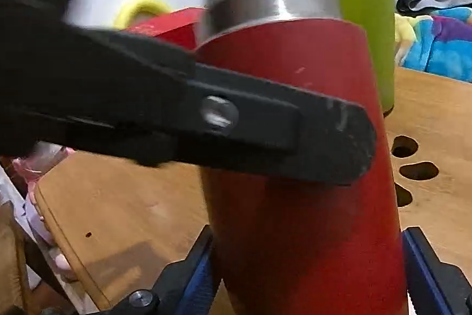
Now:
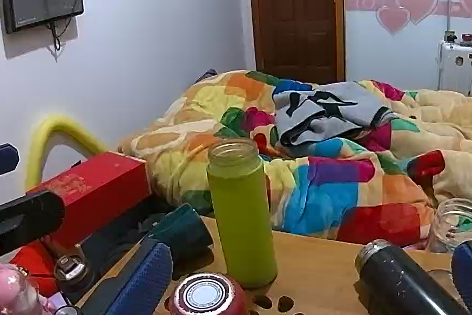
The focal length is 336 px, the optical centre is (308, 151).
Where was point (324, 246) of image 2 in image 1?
[465, 89]
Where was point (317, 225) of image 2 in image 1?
hidden
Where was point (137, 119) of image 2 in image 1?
hidden
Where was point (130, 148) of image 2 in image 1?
hidden
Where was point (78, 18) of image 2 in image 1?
out of view
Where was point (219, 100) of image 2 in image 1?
out of view
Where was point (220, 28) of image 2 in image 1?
out of view
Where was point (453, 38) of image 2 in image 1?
out of view
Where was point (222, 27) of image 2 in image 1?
out of view
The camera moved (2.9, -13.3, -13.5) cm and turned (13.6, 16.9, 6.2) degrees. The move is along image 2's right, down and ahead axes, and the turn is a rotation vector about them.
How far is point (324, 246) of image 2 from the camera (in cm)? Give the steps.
Match in image 1: (465, 89)
Lens distortion: too large to triangulate
Depth ≈ 46.5 cm
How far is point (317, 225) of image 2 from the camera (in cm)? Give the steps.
Match in image 1: hidden, so can't triangulate
Depth ≈ 64.4 cm
